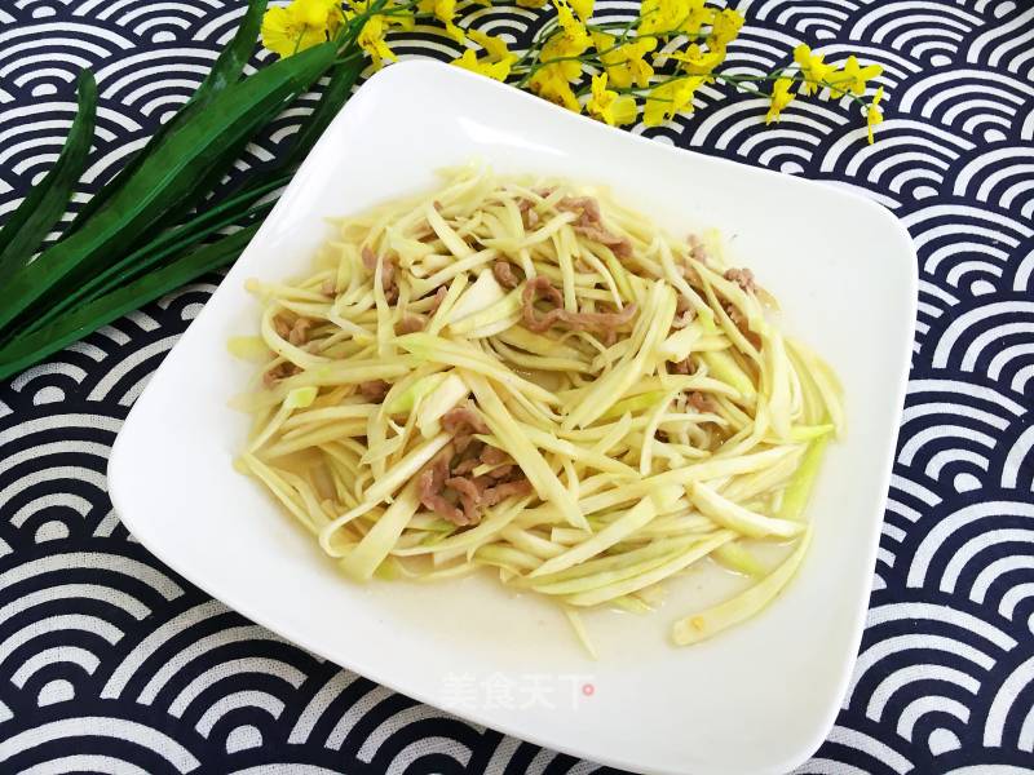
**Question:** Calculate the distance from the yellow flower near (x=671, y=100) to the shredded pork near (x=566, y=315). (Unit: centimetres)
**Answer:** approx. 13.6 cm

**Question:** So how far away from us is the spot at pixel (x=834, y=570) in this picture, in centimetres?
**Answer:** approx. 38.2 cm

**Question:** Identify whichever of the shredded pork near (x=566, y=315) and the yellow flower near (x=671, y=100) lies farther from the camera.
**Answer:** the yellow flower

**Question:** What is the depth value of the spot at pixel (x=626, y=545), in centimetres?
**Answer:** approx. 39.6 cm

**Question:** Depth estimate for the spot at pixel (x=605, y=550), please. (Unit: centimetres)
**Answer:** approx. 39.5 cm

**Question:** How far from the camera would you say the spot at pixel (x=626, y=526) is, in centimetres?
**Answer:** approx. 39.0 cm

